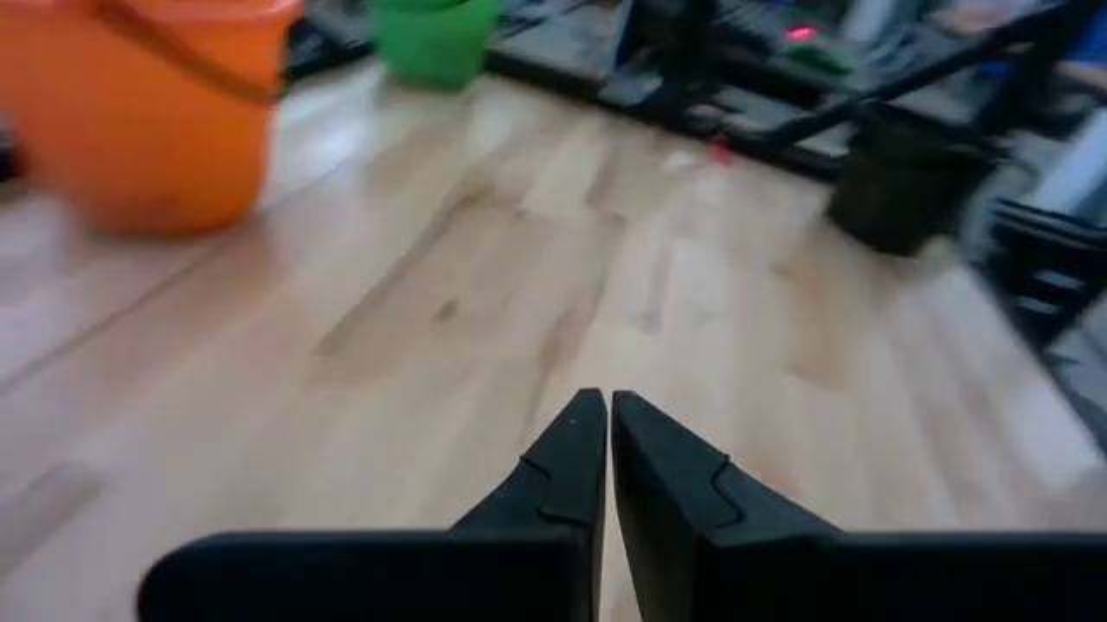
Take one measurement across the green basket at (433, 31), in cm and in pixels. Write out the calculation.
Physical size: about 11.5 cm
Edge pixels: (379, 44), (485, 44)
Size in pixels = 485 - 379 = 106 px
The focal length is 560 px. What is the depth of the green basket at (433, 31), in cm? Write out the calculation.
Depth = focal length * physical size / size in pixels = 560 * 11.5 / 106 = 60.8 cm
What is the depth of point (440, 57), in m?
0.607
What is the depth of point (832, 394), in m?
0.354
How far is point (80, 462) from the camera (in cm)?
21.7
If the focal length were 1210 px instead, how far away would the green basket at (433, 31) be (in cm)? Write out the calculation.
Depth = focal length * physical size / size in pixels = 1210 * 11.5 / 106 = 131.3 cm
